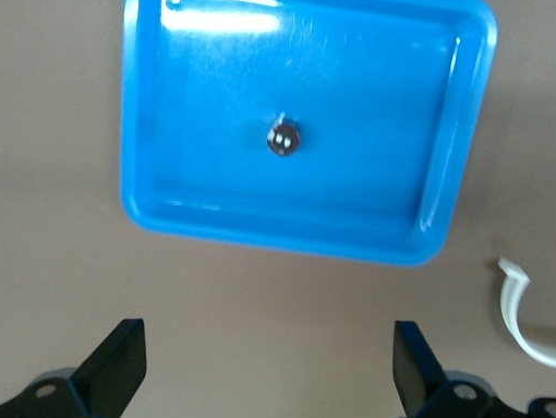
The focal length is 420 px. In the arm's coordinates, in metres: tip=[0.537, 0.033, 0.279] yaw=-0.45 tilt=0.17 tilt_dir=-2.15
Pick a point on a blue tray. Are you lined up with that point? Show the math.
Blue tray: at (244, 51)
Going straight down, the gripper lands at: (291, 174)
Error right in the picture ≈ -0.043 m
Error up in the picture ≈ 0.124 m
Picture right, in the arm's axes = (cos(yaw), sin(yaw)) = (cos(-0.45), sin(-0.45)) = (0.900, -0.435)
Picture up, in the arm's axes = (-sin(yaw), cos(yaw)) = (0.435, 0.900)
Move = error right × picture right + error up × picture up = -0.043 × (0.900, -0.435) + 0.124 × (0.435, 0.900) = (0.015, 0.130) m
New position = tip + move = (0.537, 0.033) + (0.015, 0.130) = (0.552, 0.163) m
Length of the move = √(0.015² + 0.130²) = 0.131 m
Lined up (within 0.02 m)? 0.131 ≥ 0.02, so no
